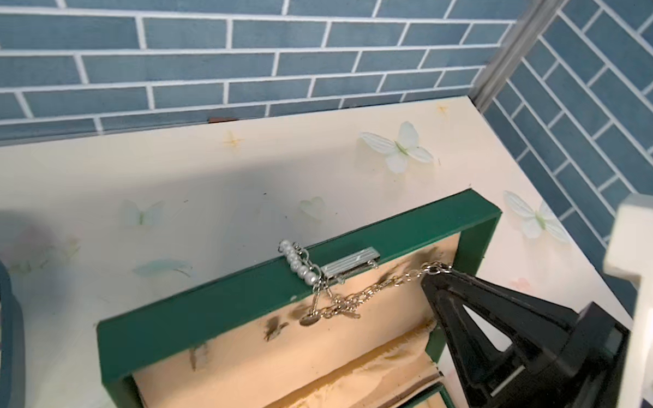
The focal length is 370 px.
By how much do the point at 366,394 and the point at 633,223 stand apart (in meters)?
0.219

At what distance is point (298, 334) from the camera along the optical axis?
21.8cm

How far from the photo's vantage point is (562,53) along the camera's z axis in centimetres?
56.7

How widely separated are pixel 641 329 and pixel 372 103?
1.695ft

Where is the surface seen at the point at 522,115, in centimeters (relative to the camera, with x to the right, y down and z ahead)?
(34.8, -14.6, 64.4)

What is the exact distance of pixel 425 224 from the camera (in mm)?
218

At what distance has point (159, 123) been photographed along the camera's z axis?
1.577ft

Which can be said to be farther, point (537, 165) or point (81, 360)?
point (537, 165)

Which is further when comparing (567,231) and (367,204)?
(567,231)

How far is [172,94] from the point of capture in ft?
1.492

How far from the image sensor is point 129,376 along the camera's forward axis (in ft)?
0.528

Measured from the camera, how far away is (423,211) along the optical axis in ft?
0.744

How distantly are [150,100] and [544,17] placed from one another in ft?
1.918

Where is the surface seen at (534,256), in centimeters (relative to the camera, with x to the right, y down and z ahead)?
(30.4, 7.2, 52.5)

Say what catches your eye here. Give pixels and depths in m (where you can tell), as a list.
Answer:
- jewelry chain (355,300)
- short pearl strand (301,261)
- silver latch (349,263): 0.189 m

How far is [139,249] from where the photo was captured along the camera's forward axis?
38.3cm

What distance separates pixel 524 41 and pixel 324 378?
594mm

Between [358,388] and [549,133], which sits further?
[549,133]
